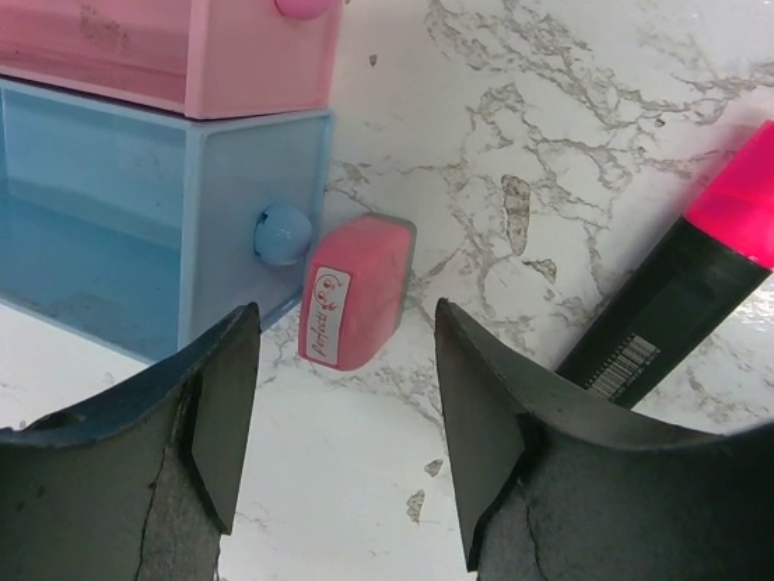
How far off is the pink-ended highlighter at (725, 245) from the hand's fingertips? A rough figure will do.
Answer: ~0.10 m
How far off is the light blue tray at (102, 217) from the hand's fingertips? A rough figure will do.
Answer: ~0.15 m
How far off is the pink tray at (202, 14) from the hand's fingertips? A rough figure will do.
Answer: ~0.08 m
